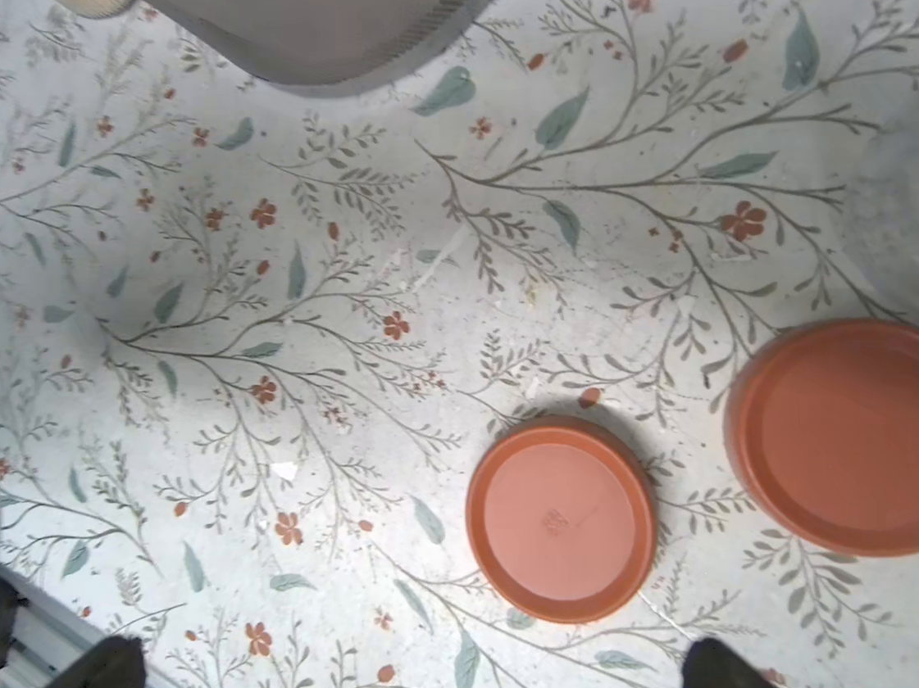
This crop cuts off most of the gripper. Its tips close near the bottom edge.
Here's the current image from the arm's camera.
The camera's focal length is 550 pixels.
Tell me which way, left or right, the TCP should go for the terracotta lid at 863,418.
right
The terracotta lid at 863,418 — how far ahead of the fingertips along the approach axis, in cm? Just the number.
11.1
